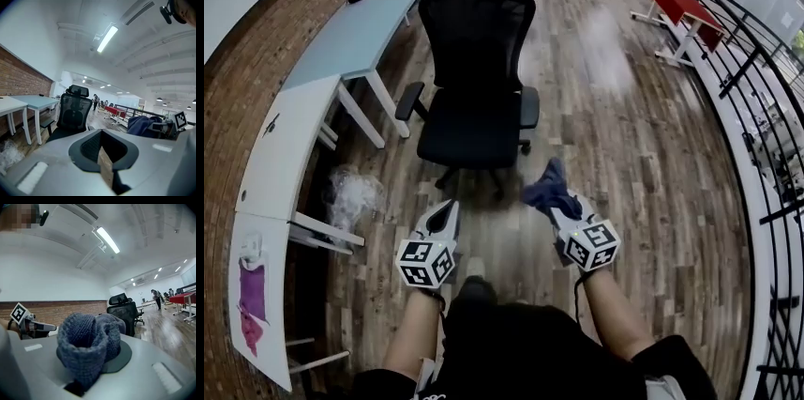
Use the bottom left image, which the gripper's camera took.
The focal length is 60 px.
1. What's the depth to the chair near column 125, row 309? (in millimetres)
Close to 878 mm.
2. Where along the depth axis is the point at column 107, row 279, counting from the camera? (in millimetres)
Looks like 3306 mm.
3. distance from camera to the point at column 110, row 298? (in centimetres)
It's 108.4 cm away.
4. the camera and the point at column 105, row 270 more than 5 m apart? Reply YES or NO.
NO.
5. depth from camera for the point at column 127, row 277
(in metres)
Estimated at 2.606 m.
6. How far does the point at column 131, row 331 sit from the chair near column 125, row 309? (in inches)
I get 13.6 in.
